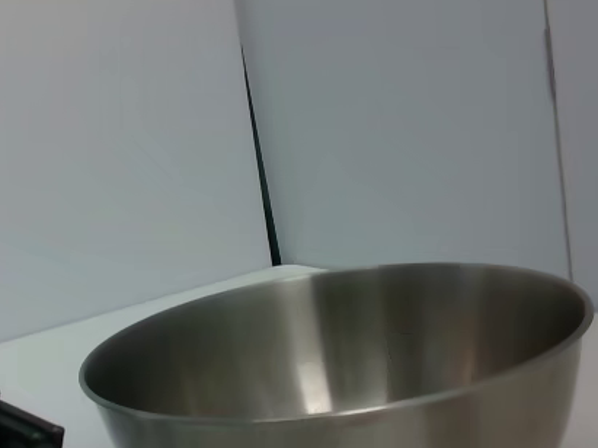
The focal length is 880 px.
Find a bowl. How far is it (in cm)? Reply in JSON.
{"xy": [341, 425], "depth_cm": 29.8}
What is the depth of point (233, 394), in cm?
46.3
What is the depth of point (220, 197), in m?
0.960
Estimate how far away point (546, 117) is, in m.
0.635
